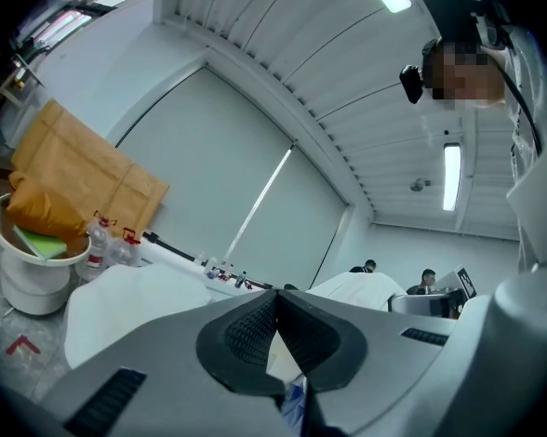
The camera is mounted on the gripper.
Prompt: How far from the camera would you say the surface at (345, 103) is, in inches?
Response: 58.9 in

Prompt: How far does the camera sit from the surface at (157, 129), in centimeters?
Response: 120.4 cm

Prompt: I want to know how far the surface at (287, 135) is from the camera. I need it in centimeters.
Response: 210.6 cm

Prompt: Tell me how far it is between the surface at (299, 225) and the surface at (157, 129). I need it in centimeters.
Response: 240.0 cm

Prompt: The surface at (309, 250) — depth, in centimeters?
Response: 249.6 cm

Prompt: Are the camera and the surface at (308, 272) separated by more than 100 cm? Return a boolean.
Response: true

